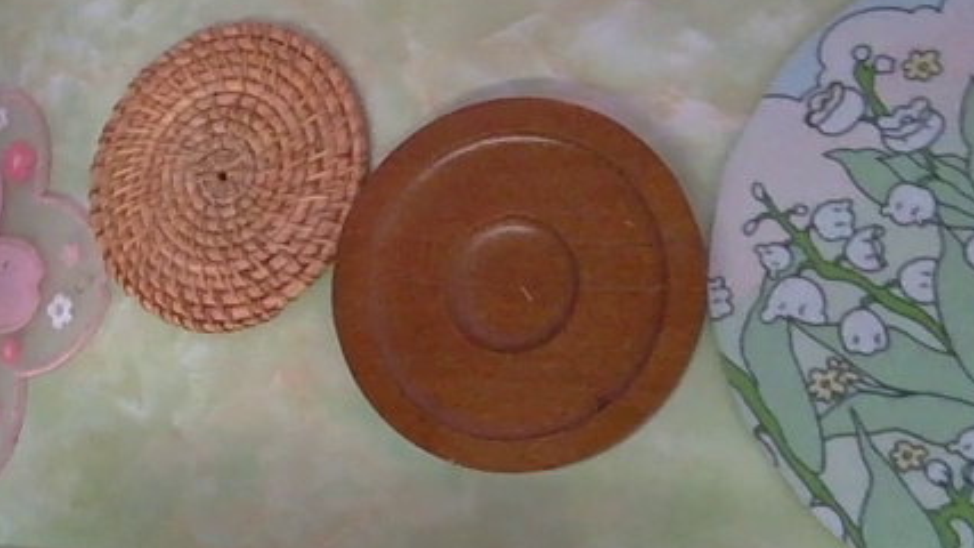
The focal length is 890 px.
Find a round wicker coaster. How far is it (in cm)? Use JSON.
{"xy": [229, 167], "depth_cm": 30.2}
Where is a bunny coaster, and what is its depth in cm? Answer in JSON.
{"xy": [929, 247], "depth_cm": 22.6}
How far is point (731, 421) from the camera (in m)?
0.239
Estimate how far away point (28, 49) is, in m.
0.350
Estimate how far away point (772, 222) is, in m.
0.241
